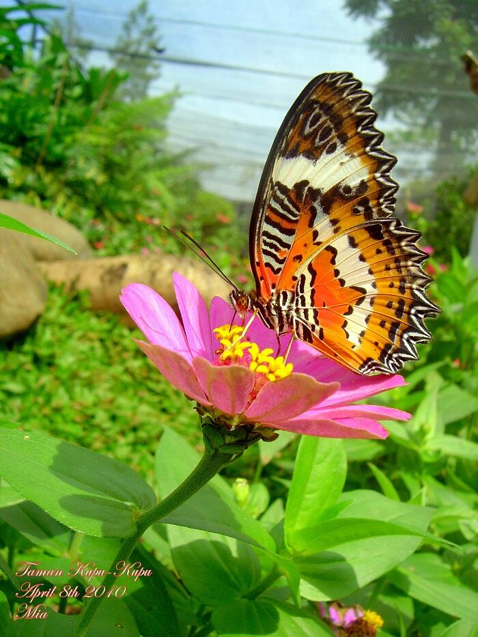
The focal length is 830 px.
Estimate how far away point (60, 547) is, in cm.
18.1
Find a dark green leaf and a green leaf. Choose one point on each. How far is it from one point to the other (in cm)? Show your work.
Dark green leaf: at (265, 620), depth ≈ 15.6 cm
Green leaf: at (349, 534), depth ≈ 15.7 cm
Offset across the image ≈ 2.2 cm
Depth offset = 15.7 - 15.6 = 0.1 cm
Total distance = √(offset across the image² + depth offset²) = √(2.2² + 0.1²) = 2.2 cm
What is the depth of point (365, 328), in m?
0.203
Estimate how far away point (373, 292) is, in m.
0.201
